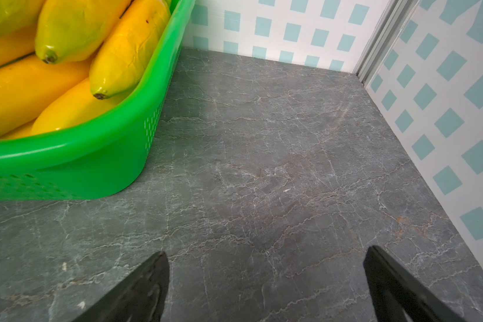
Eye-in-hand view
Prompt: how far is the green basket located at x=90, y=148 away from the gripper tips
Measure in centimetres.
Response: 10.6 centimeters.

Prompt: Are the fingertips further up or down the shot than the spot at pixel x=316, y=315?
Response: Up.

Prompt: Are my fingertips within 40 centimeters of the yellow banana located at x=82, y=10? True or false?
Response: True.

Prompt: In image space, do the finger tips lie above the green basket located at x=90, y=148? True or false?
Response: False.

